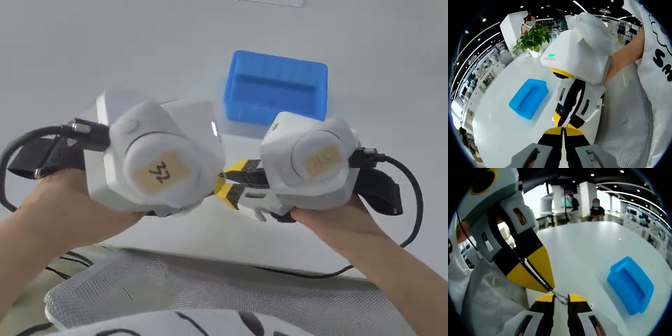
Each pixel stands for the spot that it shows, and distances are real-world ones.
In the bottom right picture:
Q: Please estimate how far the point at (600, 272) lies from the point at (617, 299). Use a full sentence.
A: Measured in 3D, the distance from the point at (600, 272) to the point at (617, 299) is 11 cm.
Q: The point at (617, 299) further away than the point at (603, 211)? Answer yes or no.
A: No.
Q: Find how much deeper the point at (557, 205) is than the point at (569, 264) in this image. Use a full sentence.
A: From the viewpoint, the point at (557, 205) is farther than the point at (569, 264) by approximately 260 cm.
Q: Is the point at (569, 232) nearer to the camera than the point at (564, 195), or the other way round? Use a full sentence.
A: In the comparison between the point at (564, 195) and the point at (569, 232), the closer to the camera is the point at (569, 232).
Q: How far does the camera sit from the point at (600, 272)? Use a full sentence.
A: The estimated depth of the point at (600, 272) from the camera is 22 cm.
